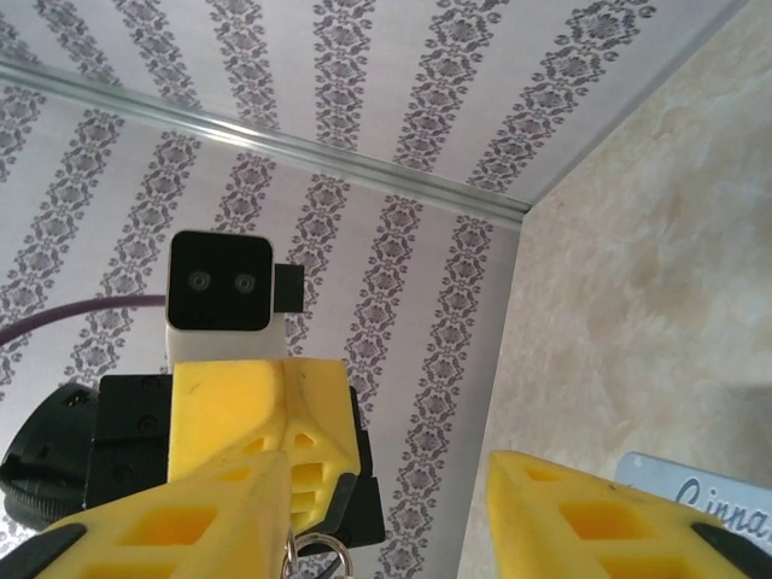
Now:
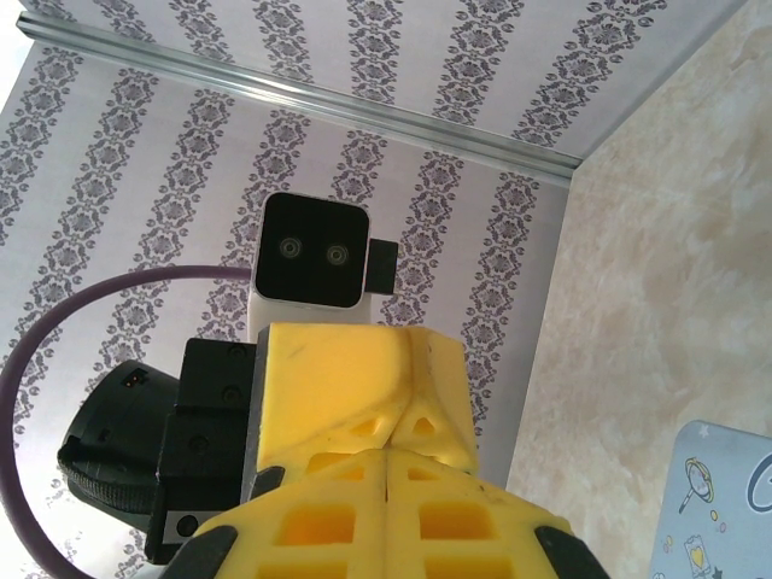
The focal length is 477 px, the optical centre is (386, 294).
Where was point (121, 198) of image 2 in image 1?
[83, 237]
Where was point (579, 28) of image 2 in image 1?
[525, 93]
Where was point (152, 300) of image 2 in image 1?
[113, 340]
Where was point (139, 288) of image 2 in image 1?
[100, 328]
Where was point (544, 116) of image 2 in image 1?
[496, 166]
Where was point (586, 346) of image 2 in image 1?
[539, 381]
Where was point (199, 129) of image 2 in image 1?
[165, 170]
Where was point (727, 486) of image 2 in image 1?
hidden
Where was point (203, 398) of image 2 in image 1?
moved
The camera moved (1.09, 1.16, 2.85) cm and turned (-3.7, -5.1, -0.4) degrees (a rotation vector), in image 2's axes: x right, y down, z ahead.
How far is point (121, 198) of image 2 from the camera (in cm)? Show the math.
In image 1: (83, 237)
Lens distortion: small
Without the rotation = (83, 237) rotated by (3.7, 5.1, 0.4) degrees = (137, 207)
Parallax in x = 137 - 121 = 16 px
Pixels from centre = 137 - 386 = -249 px
Depth = (focal length * move right - pixels from centre * move ahead) / parallax = (477 * 1.09 - (-249) * 2.85) / 16 = (519.93 - (-709.65)) / 16 = 1229.58 / 16 = 76.8 cm
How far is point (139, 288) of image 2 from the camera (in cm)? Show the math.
In image 1: (100, 328)
Lens distortion: small
Without the rotation = (100, 328) rotated by (3.7, 5.1, 0.4) degrees = (155, 294)
Parallax in x = 155 - 139 = 16 px
Pixels from centre = 155 - 386 = -231 px
Depth = (focal length * move right - pixels from centre * move ahead) / parallax = (477 * 1.09 - (-231) * 2.85) / 16 = (519.93 - (-658.35)) / 16 = 1178.28 / 16 = 73.6 cm
